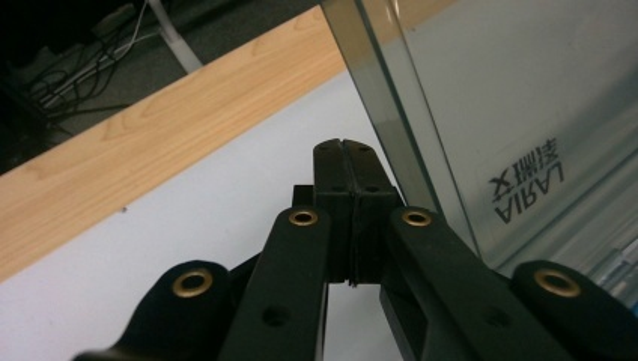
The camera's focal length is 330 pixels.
point (283, 81) depth estimate:
23.2 cm.
extra camera distance point (27, 72) compared to point (331, 130):
124.4 cm.
lens-to-point (291, 194) distance:
15.8 cm.
which nearer point (336, 324) vs point (199, 312):
Point (199, 312).
distance camera to point (313, 269):
6.1 cm.
